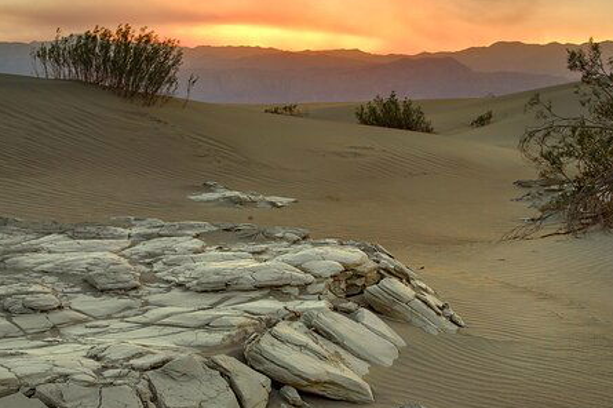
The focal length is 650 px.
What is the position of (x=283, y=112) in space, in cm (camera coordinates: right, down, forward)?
(-112, -443, 3164)

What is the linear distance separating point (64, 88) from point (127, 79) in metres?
1.71

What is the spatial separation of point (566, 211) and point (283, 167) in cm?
661

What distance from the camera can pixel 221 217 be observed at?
33.0 ft

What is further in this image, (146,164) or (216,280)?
(146,164)

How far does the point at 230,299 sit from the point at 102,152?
9592mm

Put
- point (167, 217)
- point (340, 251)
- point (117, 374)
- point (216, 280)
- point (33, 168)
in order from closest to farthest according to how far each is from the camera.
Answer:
point (117, 374) → point (216, 280) → point (340, 251) → point (167, 217) → point (33, 168)

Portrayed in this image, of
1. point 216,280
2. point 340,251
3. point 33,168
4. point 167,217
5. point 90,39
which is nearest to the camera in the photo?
point 216,280

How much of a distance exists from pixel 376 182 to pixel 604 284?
7.69 m

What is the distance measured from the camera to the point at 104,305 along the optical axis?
14.8 ft

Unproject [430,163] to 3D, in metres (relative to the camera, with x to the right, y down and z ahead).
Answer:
(3.25, -1.06, 16.92)

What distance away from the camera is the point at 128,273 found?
16.8 feet

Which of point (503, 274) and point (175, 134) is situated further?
point (175, 134)

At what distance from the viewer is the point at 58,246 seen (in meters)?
5.98

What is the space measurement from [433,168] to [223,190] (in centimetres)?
641

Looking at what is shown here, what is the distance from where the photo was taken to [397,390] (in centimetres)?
395

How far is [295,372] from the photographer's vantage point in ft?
11.8

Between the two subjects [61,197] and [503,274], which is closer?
[503,274]

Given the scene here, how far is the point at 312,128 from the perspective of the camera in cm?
1941

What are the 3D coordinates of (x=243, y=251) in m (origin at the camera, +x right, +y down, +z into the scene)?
(-0.59, 0.44, 6.09)

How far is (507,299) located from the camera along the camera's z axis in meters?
6.61

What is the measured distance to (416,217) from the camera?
38.4 ft

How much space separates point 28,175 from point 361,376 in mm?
9211
